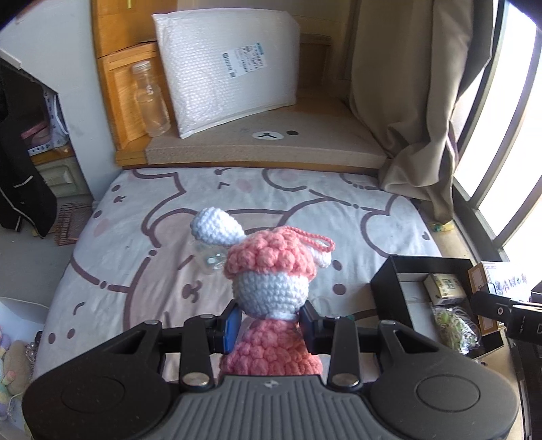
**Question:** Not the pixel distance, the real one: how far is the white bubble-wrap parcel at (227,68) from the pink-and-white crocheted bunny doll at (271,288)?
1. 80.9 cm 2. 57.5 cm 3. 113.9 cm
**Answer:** 2

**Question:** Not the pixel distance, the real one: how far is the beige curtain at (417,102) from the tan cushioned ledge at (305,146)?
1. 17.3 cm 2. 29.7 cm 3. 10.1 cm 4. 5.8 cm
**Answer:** 2

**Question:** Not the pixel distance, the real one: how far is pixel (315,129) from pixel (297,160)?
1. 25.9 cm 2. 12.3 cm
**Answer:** 2

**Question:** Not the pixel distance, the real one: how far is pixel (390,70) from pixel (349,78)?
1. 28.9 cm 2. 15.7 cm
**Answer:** 1

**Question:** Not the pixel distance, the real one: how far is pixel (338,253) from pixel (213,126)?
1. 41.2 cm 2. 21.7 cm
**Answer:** 1

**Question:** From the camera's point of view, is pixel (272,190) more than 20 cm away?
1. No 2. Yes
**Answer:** 2

